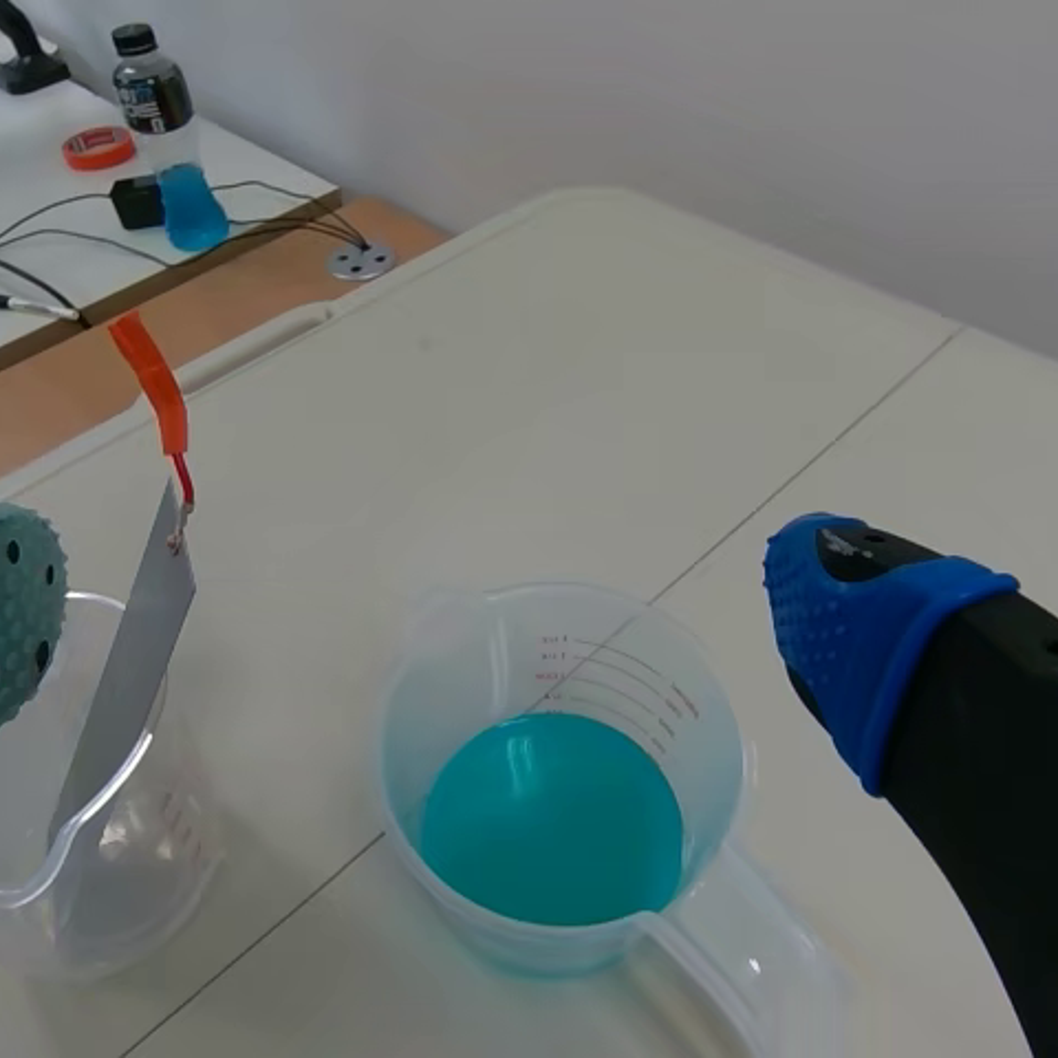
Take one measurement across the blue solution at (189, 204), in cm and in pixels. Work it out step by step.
Physical size ~ 8.6 cm
Endpoints: (177, 167), (204, 248)
Apparent size = sqrt((204 - 177)**2 + (248 - 167)**2) = 85 px
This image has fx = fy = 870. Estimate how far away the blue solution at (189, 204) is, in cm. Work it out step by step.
Depth = focal length * physical size / apparent size = 870 * 8.6 / 85 = 88.0 cm
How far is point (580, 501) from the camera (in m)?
0.383
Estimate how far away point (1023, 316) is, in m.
0.566
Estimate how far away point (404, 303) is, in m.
0.487
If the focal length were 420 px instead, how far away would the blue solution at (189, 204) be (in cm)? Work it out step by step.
Depth = focal length * physical size / apparent size = 420 * 8.6 / 85 = 42.5 cm
